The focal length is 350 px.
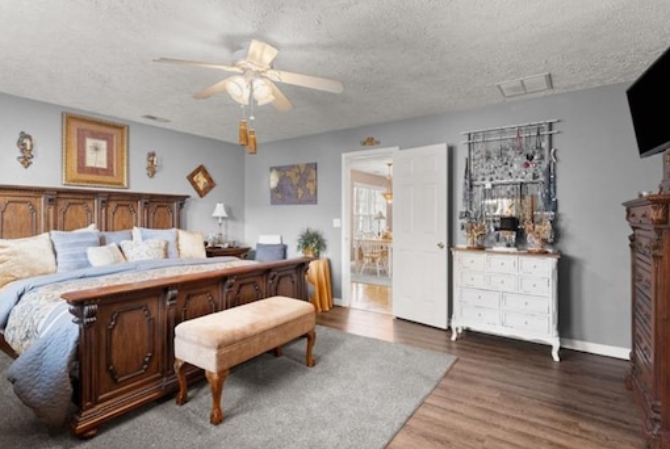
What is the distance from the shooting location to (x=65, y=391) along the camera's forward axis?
184cm

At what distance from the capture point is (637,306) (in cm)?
254

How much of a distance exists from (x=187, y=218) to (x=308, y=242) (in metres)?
1.89

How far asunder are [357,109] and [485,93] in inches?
54.1

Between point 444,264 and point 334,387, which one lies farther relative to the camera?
point 444,264

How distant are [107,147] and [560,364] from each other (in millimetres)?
5547

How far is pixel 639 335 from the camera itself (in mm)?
2495

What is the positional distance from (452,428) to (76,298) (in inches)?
91.7

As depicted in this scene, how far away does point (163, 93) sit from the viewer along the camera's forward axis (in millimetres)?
3593

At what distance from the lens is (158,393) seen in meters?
2.32

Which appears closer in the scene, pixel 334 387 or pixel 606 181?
pixel 334 387

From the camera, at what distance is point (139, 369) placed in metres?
2.25

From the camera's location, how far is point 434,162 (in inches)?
165

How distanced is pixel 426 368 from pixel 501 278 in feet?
4.14

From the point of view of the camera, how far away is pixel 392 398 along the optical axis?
2498 millimetres

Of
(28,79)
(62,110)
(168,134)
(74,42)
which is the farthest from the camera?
(168,134)

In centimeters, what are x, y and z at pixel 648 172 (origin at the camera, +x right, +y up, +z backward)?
(288, 48, -336)

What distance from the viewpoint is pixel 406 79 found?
3.32 m

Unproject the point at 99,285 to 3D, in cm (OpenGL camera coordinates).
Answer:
(-184, -48, -262)

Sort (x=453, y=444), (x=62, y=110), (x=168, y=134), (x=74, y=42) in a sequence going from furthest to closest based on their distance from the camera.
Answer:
(x=168, y=134)
(x=62, y=110)
(x=74, y=42)
(x=453, y=444)

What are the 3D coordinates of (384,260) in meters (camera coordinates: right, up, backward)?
(1.12, -0.84, -8.15)

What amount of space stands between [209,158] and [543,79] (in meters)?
4.57
